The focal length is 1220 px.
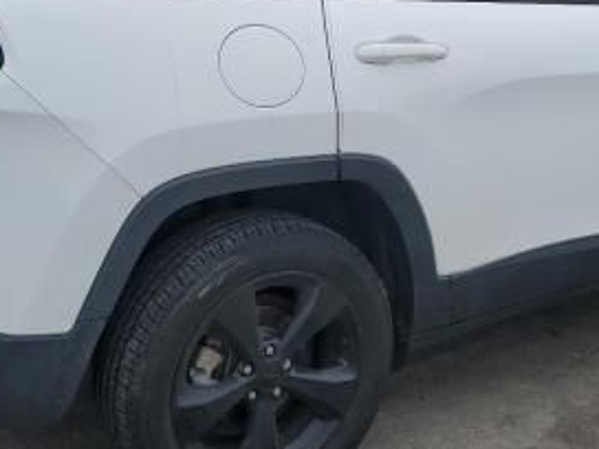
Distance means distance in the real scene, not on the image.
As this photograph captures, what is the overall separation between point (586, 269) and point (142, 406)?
58.0 inches

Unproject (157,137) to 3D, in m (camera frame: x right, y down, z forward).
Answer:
(-0.31, -0.19, 2.63)

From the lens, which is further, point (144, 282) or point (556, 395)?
point (556, 395)

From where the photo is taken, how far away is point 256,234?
112 inches

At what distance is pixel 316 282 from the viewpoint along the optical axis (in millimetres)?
2958

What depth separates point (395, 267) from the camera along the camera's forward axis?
320 centimetres

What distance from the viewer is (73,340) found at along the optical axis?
2686 mm

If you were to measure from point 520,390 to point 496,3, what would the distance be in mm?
1260

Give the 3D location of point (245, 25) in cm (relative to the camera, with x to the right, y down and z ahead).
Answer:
(-12, -45, 275)

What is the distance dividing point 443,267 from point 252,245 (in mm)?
635

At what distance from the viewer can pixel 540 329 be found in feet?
14.0

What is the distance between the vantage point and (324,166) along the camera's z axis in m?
2.89

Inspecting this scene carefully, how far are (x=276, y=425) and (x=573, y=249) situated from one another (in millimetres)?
1051

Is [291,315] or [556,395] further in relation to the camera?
[556,395]

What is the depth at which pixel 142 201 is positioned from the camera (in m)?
2.65

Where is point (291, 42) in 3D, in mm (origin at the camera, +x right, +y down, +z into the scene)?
(-18, -418, 2803)

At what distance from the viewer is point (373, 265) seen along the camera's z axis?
3229 mm

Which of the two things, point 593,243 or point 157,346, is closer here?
point 157,346

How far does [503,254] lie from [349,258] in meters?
0.56

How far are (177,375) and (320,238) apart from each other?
47 centimetres

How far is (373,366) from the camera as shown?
10.3 feet
